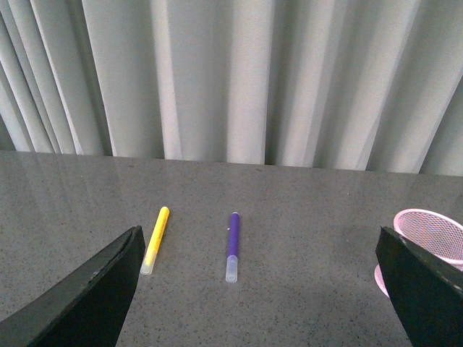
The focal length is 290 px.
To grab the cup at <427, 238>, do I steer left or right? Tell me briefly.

Hmm, right.

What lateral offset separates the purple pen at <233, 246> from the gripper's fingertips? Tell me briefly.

For the purple pen at <233, 246>: 0.006 m to the left.

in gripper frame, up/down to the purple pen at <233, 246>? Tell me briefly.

Move 0.235 m down.

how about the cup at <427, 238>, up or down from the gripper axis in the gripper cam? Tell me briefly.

Down.

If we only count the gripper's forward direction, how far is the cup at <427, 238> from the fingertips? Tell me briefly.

I'd say 0.195 m.

